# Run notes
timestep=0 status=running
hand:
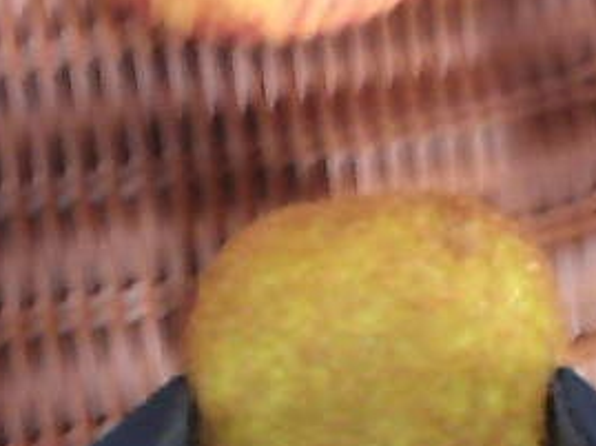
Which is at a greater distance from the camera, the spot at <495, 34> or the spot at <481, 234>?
the spot at <495, 34>
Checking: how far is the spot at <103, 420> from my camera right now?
17.5 cm
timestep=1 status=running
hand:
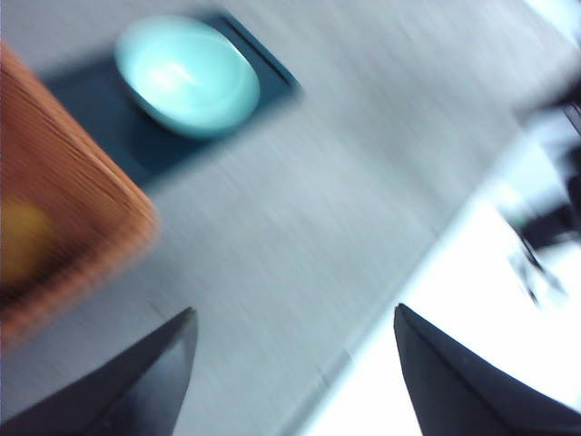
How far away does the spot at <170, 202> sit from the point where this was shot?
39.8 cm
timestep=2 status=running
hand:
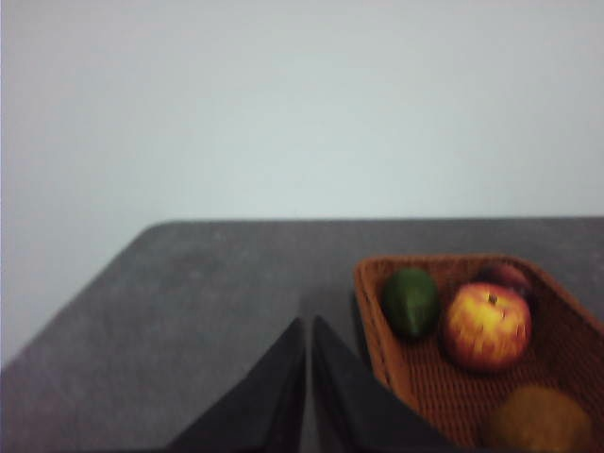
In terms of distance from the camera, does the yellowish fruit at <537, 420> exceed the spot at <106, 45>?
no
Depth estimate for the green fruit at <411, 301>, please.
39.9 cm
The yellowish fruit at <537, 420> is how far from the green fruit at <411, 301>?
14.8 cm
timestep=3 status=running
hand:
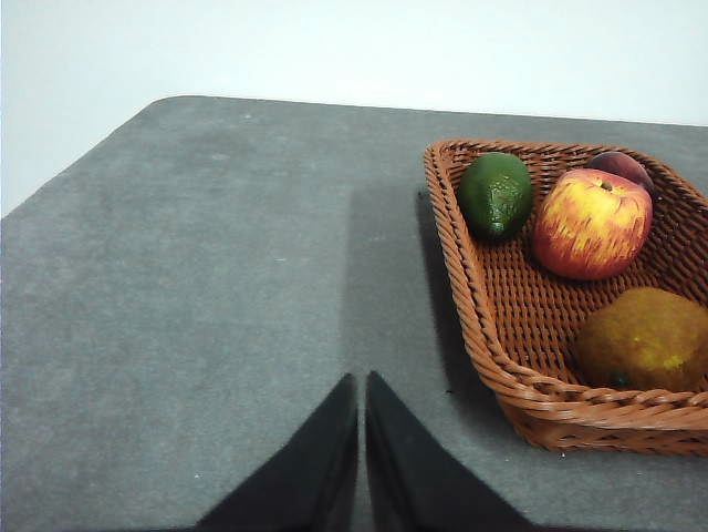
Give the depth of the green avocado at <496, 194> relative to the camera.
35.7 cm
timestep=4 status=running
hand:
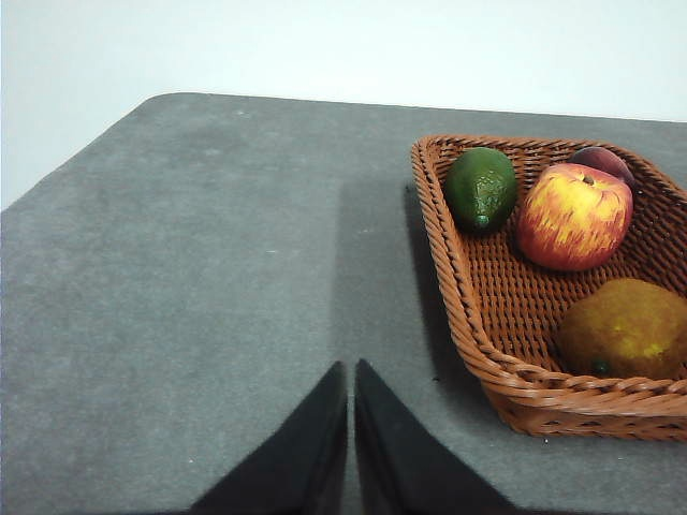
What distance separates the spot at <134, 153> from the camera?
50.4 cm
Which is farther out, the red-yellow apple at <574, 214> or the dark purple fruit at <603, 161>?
the dark purple fruit
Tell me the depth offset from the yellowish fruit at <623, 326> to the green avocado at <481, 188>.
11.7 cm
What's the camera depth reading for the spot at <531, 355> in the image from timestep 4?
28.1 cm
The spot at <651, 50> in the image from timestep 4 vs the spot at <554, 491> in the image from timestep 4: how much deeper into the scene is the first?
44.1 cm
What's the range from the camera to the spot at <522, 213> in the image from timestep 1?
52.6 cm
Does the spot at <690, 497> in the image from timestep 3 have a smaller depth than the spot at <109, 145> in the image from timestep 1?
yes
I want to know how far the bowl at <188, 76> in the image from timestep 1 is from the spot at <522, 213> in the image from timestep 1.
43.9 cm
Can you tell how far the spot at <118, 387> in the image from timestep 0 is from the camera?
17.5 cm
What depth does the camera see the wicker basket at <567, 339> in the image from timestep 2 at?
37.4 cm
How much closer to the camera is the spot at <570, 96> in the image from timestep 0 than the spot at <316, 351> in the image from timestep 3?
11.2 cm
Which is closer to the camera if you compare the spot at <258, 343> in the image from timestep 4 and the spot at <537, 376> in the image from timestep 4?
the spot at <537, 376> in the image from timestep 4
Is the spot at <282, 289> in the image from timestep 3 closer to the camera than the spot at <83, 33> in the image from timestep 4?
yes
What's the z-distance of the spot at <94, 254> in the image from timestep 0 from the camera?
17.5 cm
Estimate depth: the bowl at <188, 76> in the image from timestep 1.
46.0 cm
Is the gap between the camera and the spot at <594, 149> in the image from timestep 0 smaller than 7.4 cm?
no
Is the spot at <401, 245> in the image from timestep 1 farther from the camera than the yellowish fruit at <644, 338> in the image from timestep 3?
yes
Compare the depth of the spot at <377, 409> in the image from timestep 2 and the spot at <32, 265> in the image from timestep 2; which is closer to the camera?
the spot at <377, 409> in the image from timestep 2
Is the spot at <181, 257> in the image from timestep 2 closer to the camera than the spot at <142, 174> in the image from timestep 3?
no
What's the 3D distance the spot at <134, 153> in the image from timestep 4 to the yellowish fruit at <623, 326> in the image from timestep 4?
46.5 cm
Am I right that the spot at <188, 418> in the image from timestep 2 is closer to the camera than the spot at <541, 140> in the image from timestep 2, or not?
yes
